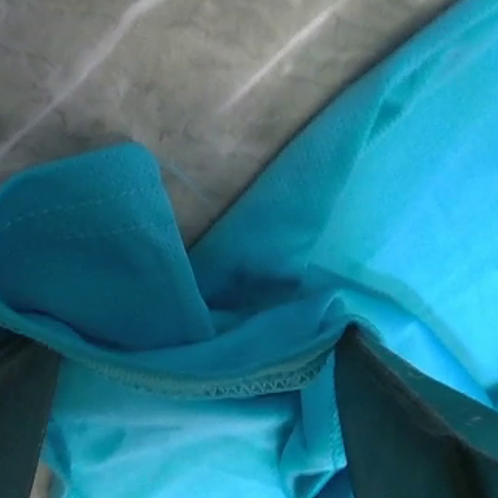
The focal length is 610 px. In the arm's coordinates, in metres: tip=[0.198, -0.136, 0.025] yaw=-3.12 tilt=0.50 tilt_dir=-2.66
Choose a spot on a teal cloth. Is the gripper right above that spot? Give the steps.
Teal cloth: at (497, 204)
Going straight down, the gripper lands at: (194, 335)
Offset right in the image ≈ 0.117 m
Offset up in the image ≈ -0.002 m
Image right, in the arm's axes = (cos(yaw), sin(yaw)) = (cos(-3.12), sin(-3.12)) = (-1.000, -0.022)
Image up, in the arm's axes = (-sin(yaw), cos(yaw)) = (0.022, -1.000)
Move = offset right × image right + offset up × image up = 0.117 × (-1.000, -0.022) + (-0.002) × (0.022, -1.000) = (-0.117, -0.001) m
New position = tip + move = (0.198, -0.136) + (-0.117, -0.001) = (0.081, -0.137) m
Distance to move = √((-0.117)² + (-0.001)²) = 0.117 m
Lined up (within 0.02 m)? 0.117 ≥ 0.02, so no
